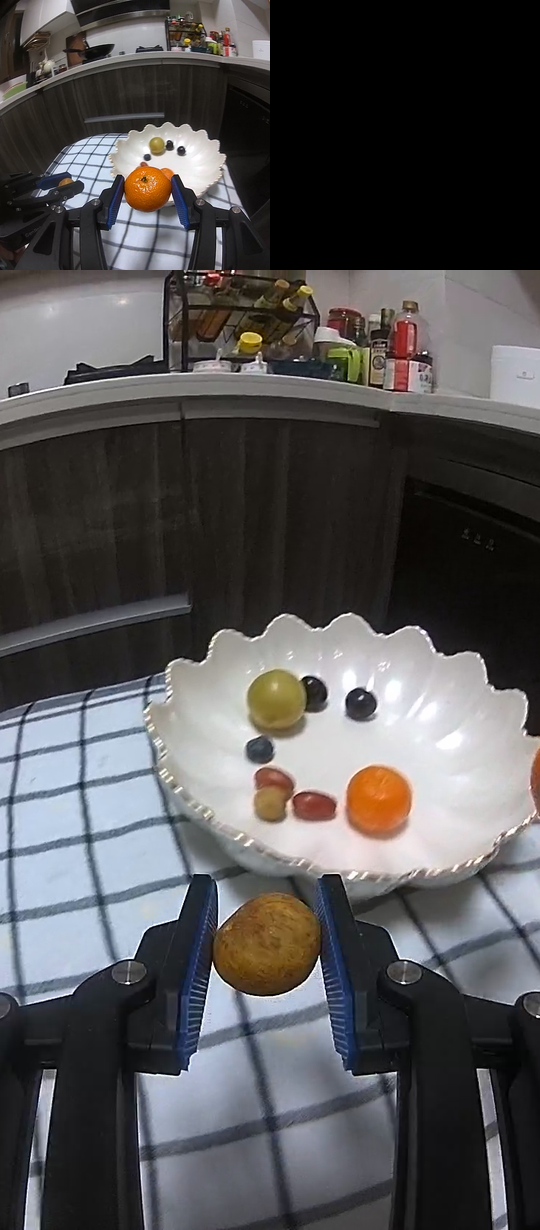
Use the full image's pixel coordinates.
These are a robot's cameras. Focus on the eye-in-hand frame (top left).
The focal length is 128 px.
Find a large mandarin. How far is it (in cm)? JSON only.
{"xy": [147, 189], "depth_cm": 10.0}
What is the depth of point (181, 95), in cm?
72.9
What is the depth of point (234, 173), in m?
0.62
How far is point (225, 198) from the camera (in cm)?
23.5
